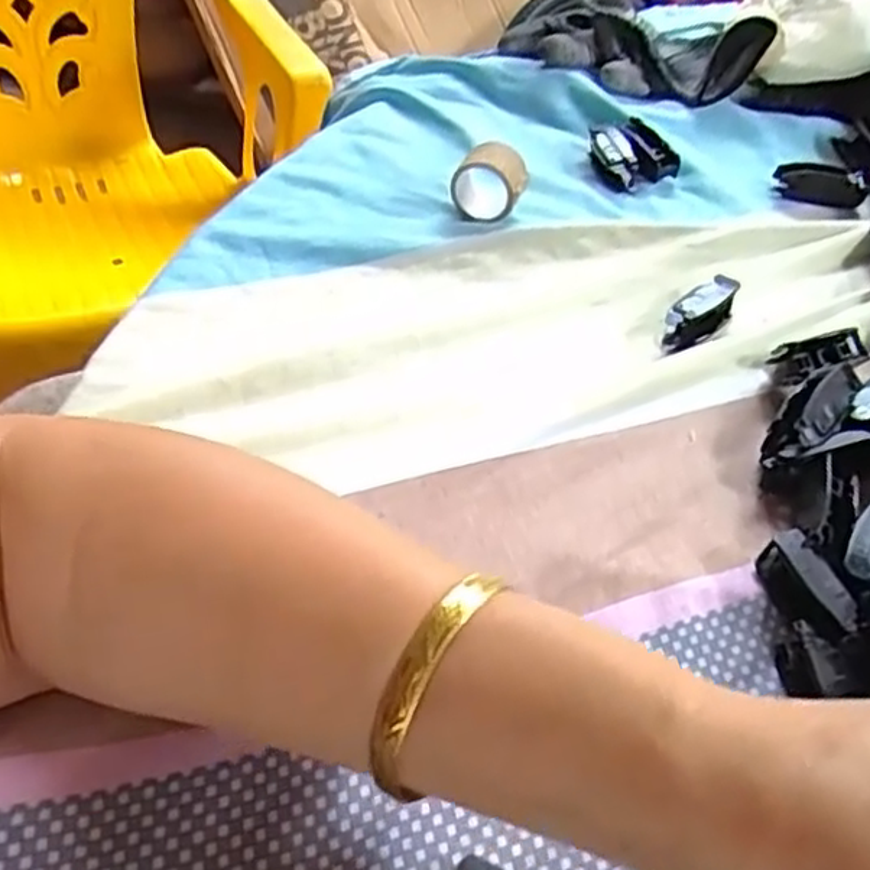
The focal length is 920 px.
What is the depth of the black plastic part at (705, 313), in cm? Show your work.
Edges: (661, 339), (740, 286)
Actual span ≈ 4.3 cm
Apparent span = sqrt((740 - 661)^2 + (339 - 286)^2) = 95 px
Distance = focal length * actual span / apparent span = 920 * 4.3 / 95 = 41.6 cm
